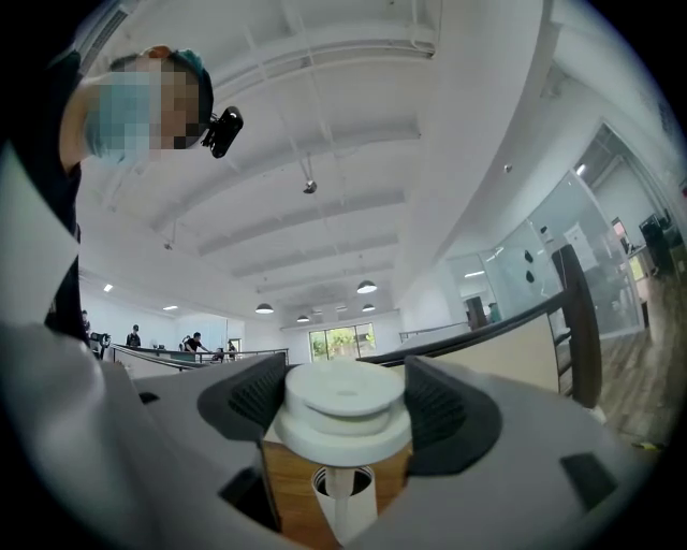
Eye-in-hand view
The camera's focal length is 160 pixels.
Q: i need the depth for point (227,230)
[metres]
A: 3.103 metres.
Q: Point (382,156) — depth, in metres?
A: 2.198 metres.
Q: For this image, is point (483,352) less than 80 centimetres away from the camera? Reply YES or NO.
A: YES.
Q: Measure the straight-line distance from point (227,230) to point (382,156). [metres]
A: 3.497 metres.
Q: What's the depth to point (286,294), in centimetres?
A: 558.7 centimetres.
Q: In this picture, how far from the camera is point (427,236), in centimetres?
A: 267.5 centimetres.
